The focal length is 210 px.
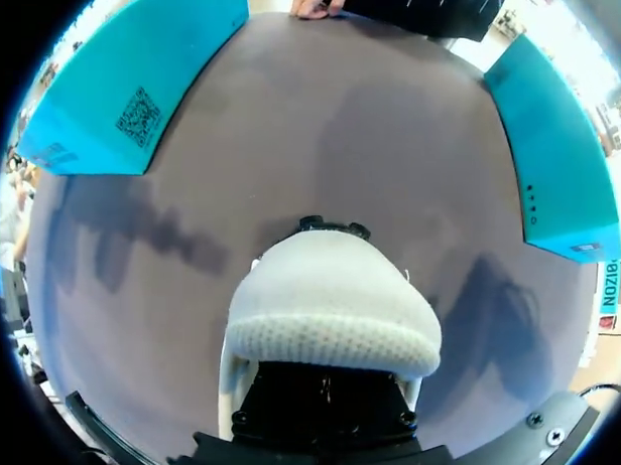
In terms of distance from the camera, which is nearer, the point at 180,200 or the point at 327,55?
the point at 180,200

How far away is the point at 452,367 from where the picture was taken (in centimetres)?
13.1

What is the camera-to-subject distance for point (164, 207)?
0.15 m

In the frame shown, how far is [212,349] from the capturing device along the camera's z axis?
0.13 m

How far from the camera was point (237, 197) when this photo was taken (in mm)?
150

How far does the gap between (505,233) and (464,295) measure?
91 millimetres

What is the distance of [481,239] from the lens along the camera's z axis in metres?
0.15

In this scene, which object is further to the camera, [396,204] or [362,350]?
[396,204]

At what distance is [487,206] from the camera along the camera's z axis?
155 millimetres

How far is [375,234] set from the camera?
0.485ft

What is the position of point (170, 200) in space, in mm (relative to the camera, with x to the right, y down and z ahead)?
(-117, -27, 148)

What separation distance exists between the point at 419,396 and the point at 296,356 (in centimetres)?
16.9

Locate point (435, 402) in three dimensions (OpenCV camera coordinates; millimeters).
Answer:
(114, 161, 125)

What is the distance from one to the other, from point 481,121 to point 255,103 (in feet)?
0.87

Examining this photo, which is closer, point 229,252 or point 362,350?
point 362,350

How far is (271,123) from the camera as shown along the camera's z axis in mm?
161

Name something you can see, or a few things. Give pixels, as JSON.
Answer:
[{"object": "white knitted collar", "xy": [332, 302]}]

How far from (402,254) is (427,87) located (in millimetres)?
203
